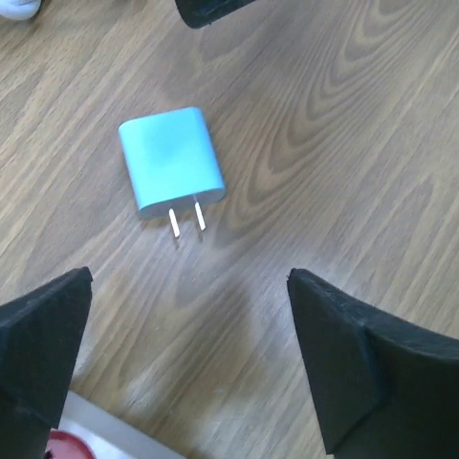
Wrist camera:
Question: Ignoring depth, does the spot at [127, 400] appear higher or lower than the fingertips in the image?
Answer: Lower.

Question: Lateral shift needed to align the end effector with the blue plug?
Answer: Left: 8 millimeters.

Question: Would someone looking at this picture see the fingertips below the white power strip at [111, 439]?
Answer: No.

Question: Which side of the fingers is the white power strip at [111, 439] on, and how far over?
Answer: Left: 31 millimeters.

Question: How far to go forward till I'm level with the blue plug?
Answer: 50 millimeters.

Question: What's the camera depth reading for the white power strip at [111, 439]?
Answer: 148 millimeters.

